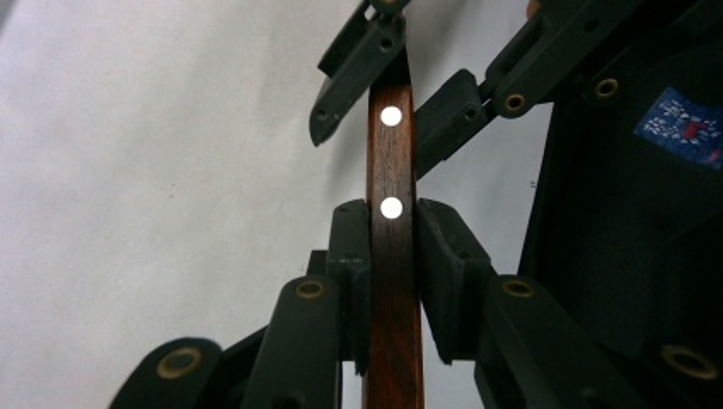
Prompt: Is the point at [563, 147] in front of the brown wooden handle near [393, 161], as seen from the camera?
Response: no

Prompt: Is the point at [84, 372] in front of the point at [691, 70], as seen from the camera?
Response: yes

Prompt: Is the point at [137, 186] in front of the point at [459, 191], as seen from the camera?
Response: yes

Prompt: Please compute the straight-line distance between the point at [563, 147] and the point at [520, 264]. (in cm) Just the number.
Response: 7.8

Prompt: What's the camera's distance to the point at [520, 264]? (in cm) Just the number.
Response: 16.2

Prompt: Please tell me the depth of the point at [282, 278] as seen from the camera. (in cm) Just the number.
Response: 14.2

